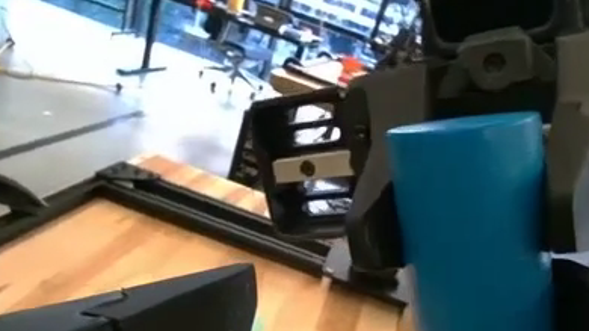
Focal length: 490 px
how far is the hand from the darker blue cylinder block at the finger tips
A rough figure will do. Spell it out.
One inch
